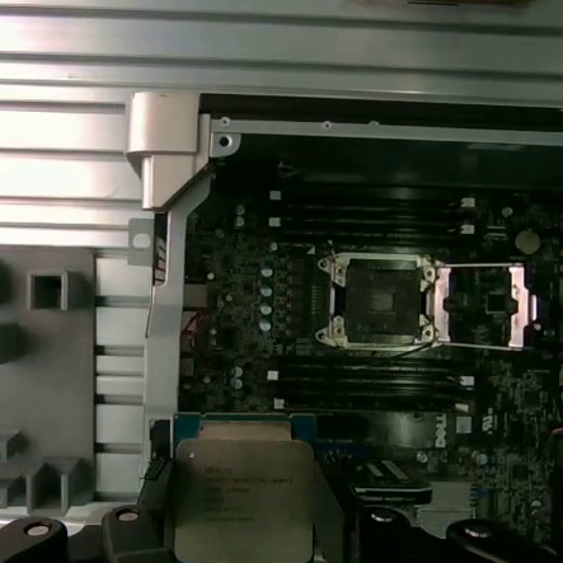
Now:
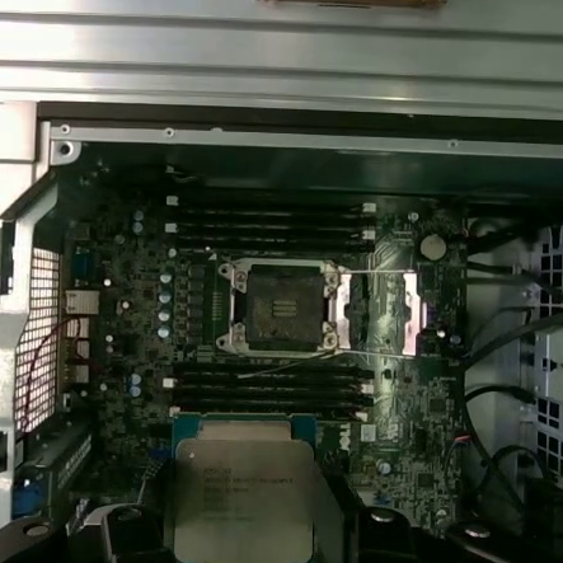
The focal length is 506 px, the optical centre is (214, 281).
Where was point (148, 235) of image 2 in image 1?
[247, 230]
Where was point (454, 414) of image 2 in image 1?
[547, 407]
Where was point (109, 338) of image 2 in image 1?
[213, 331]
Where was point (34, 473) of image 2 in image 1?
hidden
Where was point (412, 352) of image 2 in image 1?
[519, 344]
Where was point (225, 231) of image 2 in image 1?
[324, 226]
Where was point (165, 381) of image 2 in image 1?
[270, 374]
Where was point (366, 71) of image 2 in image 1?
[456, 69]
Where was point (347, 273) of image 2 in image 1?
[445, 267]
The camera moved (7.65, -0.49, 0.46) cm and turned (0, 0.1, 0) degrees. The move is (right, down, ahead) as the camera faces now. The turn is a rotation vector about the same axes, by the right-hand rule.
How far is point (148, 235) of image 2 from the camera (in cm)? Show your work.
In image 1: (247, 230)
Lens distortion: small
With the camera's turn undone = (247, 230) rotated by (0, -0.1, 0) degrees = (246, 230)
Disparity in x = 246 - 148 = 98 px
Pixels from centre = 246 - 214 = 32 px
Depth = (focal length * move right - pixels from centre * move ahead) / disparity = (506 * 7.65 - 32 * 0.46) / 98 = (3870.9 - 14.72) / 98 = 3856.18 / 98 = 39.3 cm
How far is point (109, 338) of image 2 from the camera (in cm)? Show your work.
In image 1: (213, 331)
Lens distortion: small
With the camera's turn undone = (213, 331) rotated by (0, -0.1, 0) degrees = (212, 331)
Disparity in x = 212 - 109 = 103 px
Pixels from centre = 212 - 214 = -2 px
Depth = (focal length * move right - pixels from centre * move ahead) / disparity = (506 * 7.65 - (-2) * 0.46) / 103 = (3870.9 - (-0.92)) / 103 = 3871.82 / 103 = 37.6 cm
